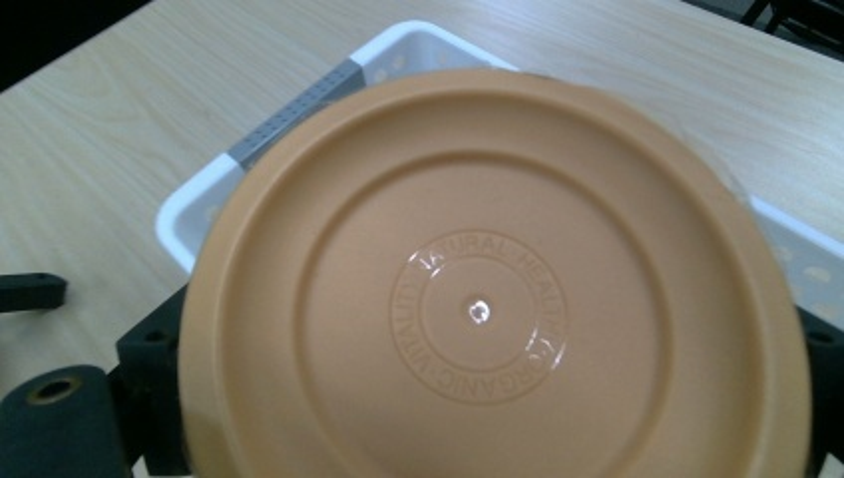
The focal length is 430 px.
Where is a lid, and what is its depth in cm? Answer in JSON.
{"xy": [488, 305], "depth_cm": 7.3}
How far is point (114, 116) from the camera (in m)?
0.323
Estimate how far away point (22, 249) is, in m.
0.274
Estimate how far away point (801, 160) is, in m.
0.273
